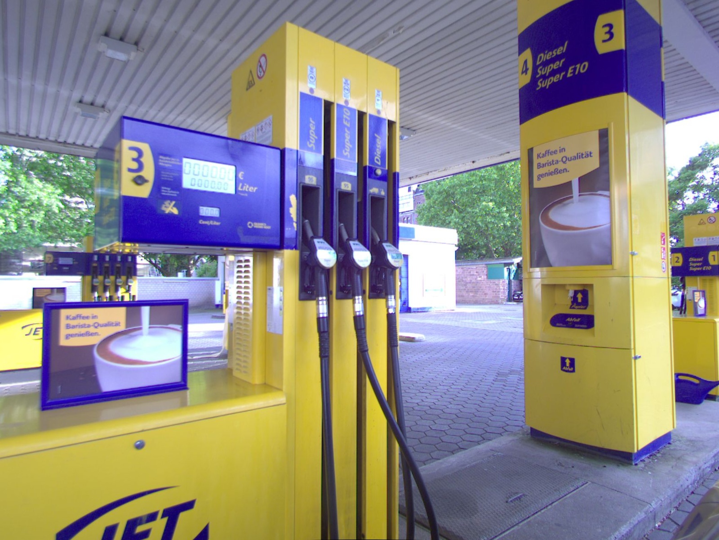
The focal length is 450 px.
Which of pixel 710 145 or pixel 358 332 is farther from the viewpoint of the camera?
pixel 710 145

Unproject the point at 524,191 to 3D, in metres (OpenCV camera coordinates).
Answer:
(1.43, -0.65, 3.83)

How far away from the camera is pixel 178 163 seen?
4.69ft

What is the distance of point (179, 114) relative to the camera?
118cm

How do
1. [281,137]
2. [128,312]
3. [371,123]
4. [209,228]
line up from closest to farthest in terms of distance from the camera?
[209,228]
[281,137]
[371,123]
[128,312]

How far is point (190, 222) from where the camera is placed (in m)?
1.42

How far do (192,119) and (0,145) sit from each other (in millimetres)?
12344

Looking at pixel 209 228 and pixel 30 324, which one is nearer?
pixel 209 228

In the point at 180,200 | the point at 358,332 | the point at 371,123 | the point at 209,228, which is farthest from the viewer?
the point at 358,332

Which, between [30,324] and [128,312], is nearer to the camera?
[30,324]

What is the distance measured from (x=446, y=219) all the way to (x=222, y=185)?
38.4 metres

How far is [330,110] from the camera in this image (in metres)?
1.46

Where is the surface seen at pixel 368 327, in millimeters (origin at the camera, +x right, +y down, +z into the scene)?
(220, 1321, 10623)

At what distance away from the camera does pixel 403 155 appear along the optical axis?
200cm

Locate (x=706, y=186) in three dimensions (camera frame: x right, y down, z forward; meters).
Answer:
(18.05, -4.14, 22.80)

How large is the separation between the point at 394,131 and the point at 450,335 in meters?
11.3

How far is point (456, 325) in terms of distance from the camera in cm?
1640

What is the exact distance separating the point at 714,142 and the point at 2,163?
139 feet

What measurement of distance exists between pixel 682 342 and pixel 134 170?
6.07 m

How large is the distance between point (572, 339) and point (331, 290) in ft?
35.5

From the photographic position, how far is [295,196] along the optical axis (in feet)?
5.53

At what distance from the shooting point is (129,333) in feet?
25.9

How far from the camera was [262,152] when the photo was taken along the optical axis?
161 centimetres
